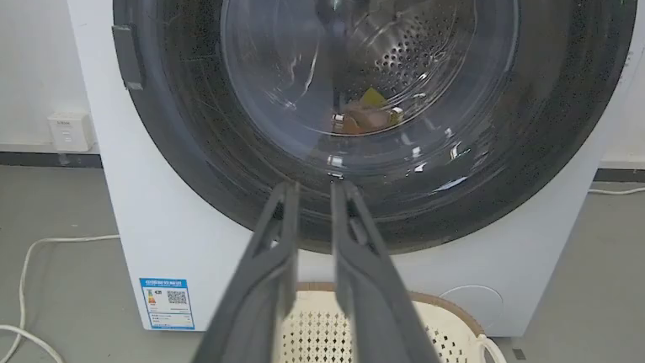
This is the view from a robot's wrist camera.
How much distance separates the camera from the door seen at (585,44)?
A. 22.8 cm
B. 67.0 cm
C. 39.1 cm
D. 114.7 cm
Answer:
C.
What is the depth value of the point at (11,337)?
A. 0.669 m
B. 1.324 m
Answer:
A.
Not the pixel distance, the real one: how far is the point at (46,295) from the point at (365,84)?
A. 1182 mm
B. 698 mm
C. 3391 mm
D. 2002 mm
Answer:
B.
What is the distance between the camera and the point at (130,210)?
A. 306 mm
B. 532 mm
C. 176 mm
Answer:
B.
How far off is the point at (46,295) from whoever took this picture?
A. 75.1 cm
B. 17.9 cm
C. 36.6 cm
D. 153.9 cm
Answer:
A.
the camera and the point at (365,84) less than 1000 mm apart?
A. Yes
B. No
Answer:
A.
